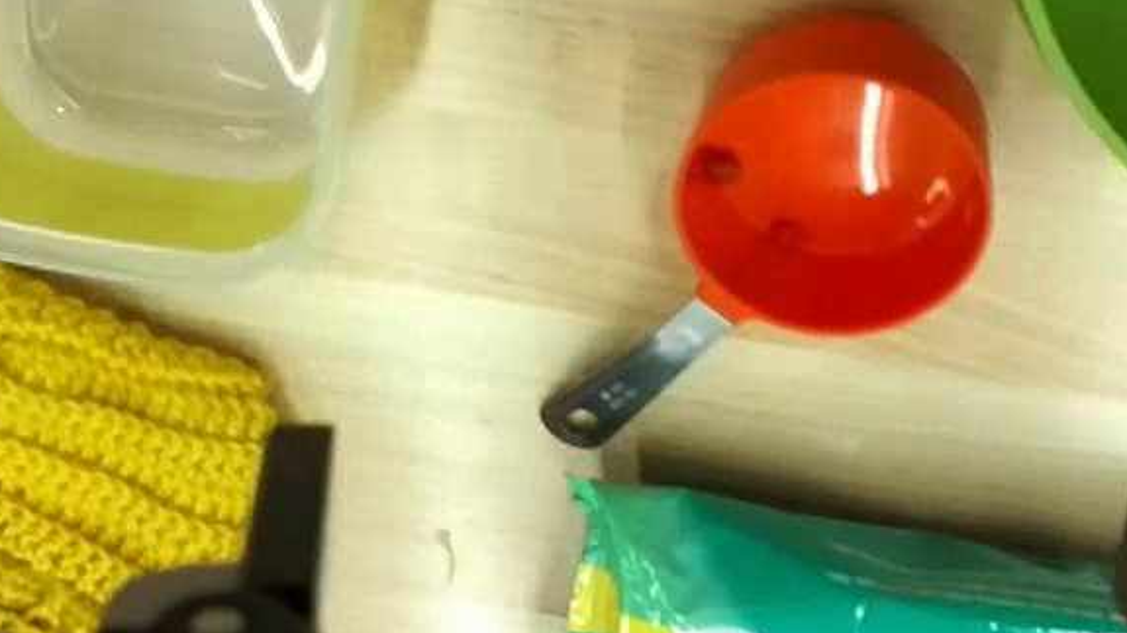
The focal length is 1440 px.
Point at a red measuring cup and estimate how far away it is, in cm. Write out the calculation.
Pixel: (833, 191)
Edges: (674, 202), (899, 323)
Size in the image = √((899 − 674)² + (323 − 202)²) = 255 px
Physical size ≈ 6.2 cm
Distance from the camera = focal length × physical size / size in the image = 1440 × 6.2 / 255 = 35.0 cm
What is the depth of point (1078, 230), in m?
0.371
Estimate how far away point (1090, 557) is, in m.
0.413
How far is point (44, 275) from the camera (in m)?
0.417
